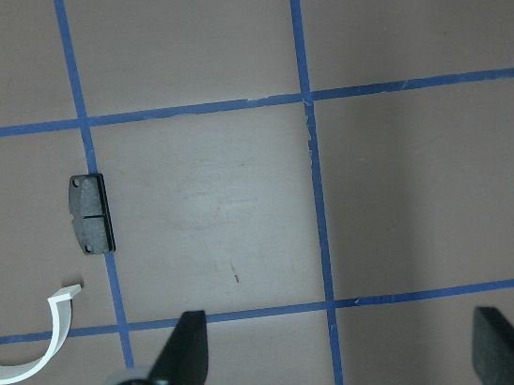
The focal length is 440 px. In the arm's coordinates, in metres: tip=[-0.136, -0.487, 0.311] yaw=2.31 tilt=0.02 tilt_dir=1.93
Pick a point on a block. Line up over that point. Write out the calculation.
Block: pixel (92, 213)
Going straight down, the gripper lands at: (311, 179)
Error right in the image ≈ -0.239 m
Error up in the image ≈ -0.030 m
Image right, in the arm's axes = (cos(yaw), sin(yaw)) = (cos(2.31), sin(2.31)) = (-0.674, 0.739)
Image up, in the arm's axes = (-sin(yaw), cos(yaw)) = (-0.739, -0.674)
Move = error right · image right + error up · image up = -0.239 · (-0.674, 0.739) + (-0.030) · (-0.739, -0.674) = (0.183, -0.156) m
Target = tip + move = (-0.136, -0.487) + (0.183, -0.156) = (0.047, -0.643) m
Distance to move = √(0.183² + (-0.156)²) = 0.240 m
Already lined up (within 0.02 m)? 0.240 ≥ 0.02, so no
